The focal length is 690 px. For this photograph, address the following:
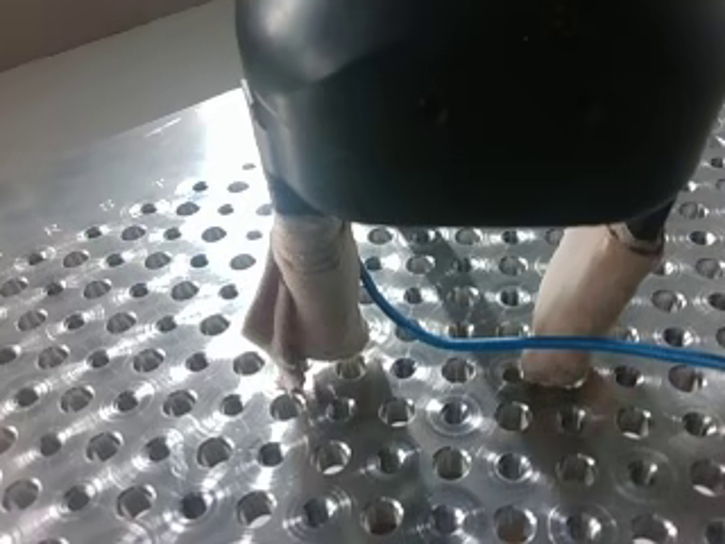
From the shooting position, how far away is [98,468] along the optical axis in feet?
0.554

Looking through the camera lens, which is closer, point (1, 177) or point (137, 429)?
point (137, 429)

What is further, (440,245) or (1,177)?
(1,177)

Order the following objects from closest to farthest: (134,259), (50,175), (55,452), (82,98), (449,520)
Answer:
1. (449,520)
2. (55,452)
3. (134,259)
4. (50,175)
5. (82,98)

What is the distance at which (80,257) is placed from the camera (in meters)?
0.236

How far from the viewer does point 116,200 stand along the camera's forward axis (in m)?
0.260

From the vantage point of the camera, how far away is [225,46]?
363mm

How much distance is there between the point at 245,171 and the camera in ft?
0.872

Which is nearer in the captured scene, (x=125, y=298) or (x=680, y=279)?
(x=680, y=279)

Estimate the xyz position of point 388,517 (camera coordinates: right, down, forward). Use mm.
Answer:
(6, 54, 149)

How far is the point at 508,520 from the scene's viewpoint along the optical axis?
14.4cm

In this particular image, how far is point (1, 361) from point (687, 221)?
209 mm

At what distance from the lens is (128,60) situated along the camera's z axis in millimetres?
361

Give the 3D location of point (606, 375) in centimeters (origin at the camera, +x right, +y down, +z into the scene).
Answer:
(6.2, 2.6, 17.0)

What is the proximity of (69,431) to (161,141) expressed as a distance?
0.479 ft

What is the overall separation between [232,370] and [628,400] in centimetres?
10.3

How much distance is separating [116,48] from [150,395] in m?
0.253

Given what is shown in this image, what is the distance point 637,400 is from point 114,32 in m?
0.353

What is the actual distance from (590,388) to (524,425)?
20 millimetres

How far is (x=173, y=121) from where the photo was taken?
0.990 feet

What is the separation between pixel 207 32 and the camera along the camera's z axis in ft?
1.244

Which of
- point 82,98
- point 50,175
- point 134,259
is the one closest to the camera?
point 134,259

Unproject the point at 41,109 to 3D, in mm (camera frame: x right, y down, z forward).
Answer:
(-145, -74, 329)
